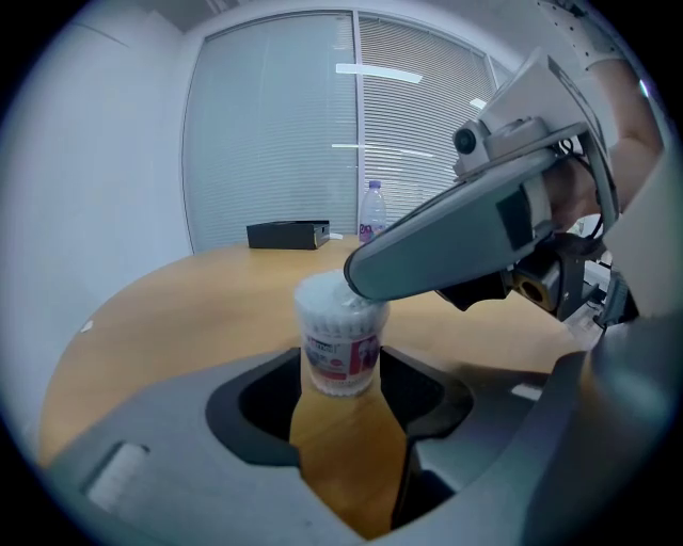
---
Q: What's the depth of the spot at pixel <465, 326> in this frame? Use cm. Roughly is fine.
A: 16
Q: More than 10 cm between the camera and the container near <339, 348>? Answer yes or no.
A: no
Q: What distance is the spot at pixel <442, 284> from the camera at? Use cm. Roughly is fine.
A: 6
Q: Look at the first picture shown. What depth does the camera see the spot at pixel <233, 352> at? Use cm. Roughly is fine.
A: 13
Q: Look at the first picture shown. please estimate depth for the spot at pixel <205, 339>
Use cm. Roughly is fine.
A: 14
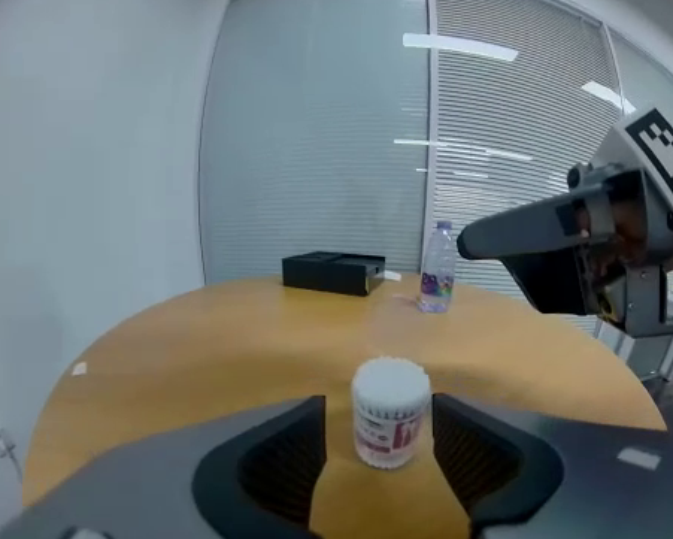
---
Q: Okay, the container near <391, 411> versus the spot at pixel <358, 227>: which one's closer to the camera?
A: container near <391, 411>
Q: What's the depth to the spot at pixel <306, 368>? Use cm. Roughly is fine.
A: 28
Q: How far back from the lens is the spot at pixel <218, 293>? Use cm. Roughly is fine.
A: 62
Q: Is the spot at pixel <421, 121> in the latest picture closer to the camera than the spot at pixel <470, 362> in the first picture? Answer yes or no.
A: no
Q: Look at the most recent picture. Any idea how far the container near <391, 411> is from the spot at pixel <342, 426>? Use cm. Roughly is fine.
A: 9
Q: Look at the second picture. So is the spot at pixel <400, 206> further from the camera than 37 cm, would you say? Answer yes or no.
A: yes
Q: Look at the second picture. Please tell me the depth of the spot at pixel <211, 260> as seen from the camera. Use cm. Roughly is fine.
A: 114
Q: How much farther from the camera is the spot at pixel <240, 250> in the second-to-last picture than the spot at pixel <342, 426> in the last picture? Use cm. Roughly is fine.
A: 35
